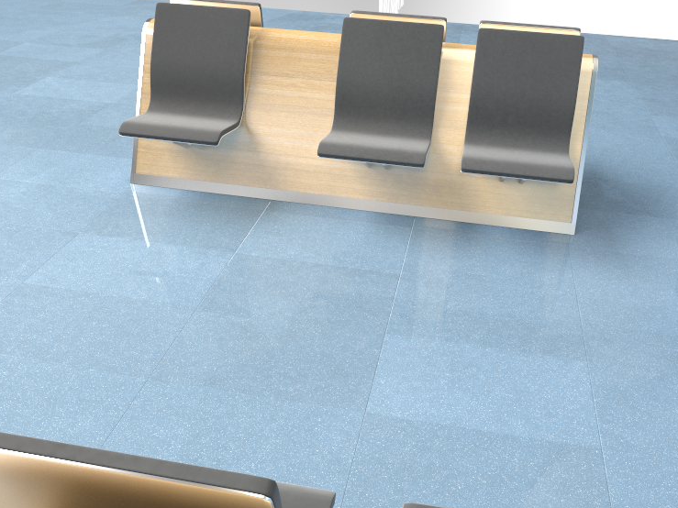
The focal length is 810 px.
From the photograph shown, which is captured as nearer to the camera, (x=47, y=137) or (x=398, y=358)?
(x=398, y=358)

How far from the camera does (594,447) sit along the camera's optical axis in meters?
2.53

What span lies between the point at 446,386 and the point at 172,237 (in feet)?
5.12

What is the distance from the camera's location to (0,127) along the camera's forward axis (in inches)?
197

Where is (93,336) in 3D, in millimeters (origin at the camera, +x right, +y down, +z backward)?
(-892, 301, -2943)

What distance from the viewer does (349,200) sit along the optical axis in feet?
13.5

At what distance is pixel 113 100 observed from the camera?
5615 mm

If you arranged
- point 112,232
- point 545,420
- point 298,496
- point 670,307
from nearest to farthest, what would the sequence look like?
point 298,496, point 545,420, point 670,307, point 112,232

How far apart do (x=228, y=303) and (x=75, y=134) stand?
7.49 ft

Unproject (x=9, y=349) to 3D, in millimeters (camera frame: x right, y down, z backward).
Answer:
(-1156, 336, -2844)

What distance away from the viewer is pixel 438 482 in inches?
92.5

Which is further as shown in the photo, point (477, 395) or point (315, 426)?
point (477, 395)

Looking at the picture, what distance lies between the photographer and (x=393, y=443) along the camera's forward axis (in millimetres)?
2496

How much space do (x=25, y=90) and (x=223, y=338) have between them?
3.62m

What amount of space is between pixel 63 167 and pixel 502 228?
2.37m

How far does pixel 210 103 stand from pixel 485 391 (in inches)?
85.3

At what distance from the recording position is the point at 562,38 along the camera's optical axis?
3.81m

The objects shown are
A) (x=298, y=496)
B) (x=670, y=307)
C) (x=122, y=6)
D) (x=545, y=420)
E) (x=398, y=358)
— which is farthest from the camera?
(x=122, y=6)

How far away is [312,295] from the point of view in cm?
329

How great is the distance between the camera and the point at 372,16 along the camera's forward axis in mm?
4109

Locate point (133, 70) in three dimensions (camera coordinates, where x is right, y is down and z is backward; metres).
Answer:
(-1.62, -1.45, -6.38)

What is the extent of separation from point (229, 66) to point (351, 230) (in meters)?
1.04

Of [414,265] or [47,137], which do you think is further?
[47,137]
